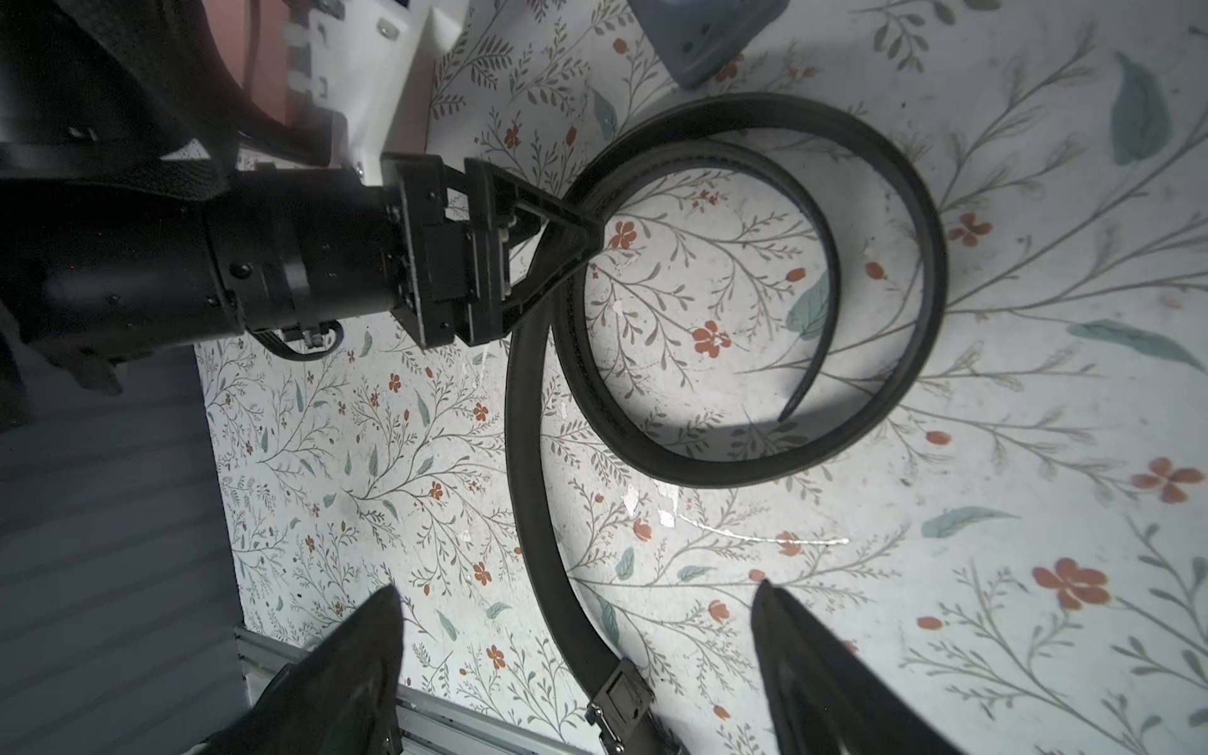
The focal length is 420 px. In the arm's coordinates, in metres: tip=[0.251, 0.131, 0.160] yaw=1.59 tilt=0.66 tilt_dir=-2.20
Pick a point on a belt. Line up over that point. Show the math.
Belt: at (664, 145)
Spot straight below the gripper: (742, 450)
Offset right in the image ≈ -0.042 m
Offset up in the image ≈ 0.152 m
Image right, in the arm's axes = (cos(yaw), sin(yaw)) = (cos(1.59), sin(1.59)) = (-0.019, 1.000)
Image up, in the arm's axes = (-sin(yaw), cos(yaw)) = (-1.000, -0.019)
Move = offset right * image right + offset up * image up = -0.042 * (-0.019, 1.000) + 0.152 * (-1.000, -0.019) = (-0.151, -0.045) m
Target = tip + move = (0.251, 0.131) + (-0.151, -0.045) = (0.100, 0.086) m
Distance to move = sqrt((-0.151)^2 + (-0.045)^2) = 0.158 m
Lined up before the move (within 0.02 m)? 0.158 >= 0.02, so no
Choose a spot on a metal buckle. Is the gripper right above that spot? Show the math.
Metal buckle: at (618, 706)
Spot straight below the gripper: (742, 450)
Offset right in the image ≈ -0.061 m
Offset up in the image ≈ -0.150 m
Image right, in the arm's axes = (cos(yaw), sin(yaw)) = (cos(1.59), sin(1.59)) = (-0.019, 1.000)
Image up, in the arm's axes = (-sin(yaw), cos(yaw)) = (-1.000, -0.019)
Move = offset right * image right + offset up * image up = -0.061 * (-0.019, 1.000) + (-0.150) * (-1.000, -0.019) = (0.151, -0.058) m
Target = tip + move = (0.251, 0.131) + (0.151, -0.058) = (0.402, 0.073) m
Distance to move = sqrt(0.151^2 + (-0.058)^2) = 0.162 m
Lined up (within 0.02 m)? 0.162 >= 0.02, so no
